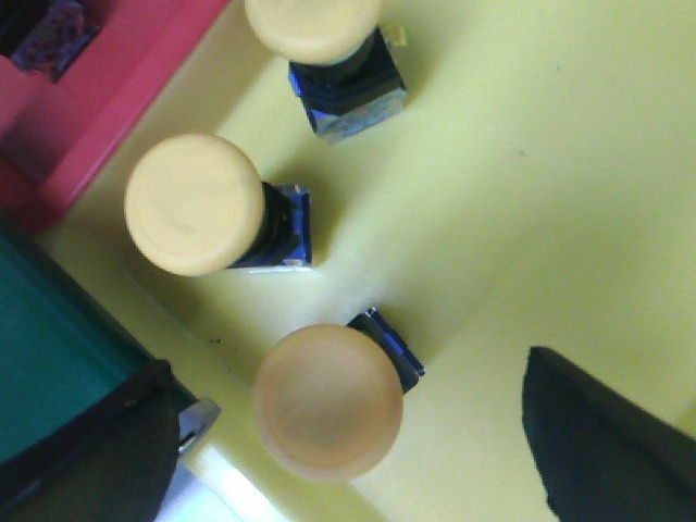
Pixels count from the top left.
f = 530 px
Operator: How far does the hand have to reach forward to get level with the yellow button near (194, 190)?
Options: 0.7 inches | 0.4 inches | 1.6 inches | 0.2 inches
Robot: 1.6 inches
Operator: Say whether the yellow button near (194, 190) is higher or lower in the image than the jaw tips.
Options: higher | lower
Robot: higher
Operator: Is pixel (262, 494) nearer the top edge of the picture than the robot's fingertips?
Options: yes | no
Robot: no
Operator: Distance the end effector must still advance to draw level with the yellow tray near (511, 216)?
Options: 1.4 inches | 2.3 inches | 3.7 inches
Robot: 3.7 inches
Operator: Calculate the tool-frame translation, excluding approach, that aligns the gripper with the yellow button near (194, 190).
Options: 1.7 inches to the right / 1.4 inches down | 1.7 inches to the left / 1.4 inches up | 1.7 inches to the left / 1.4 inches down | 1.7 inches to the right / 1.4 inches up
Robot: 1.7 inches to the left / 1.4 inches up
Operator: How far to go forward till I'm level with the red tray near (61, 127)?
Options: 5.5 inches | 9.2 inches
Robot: 5.5 inches
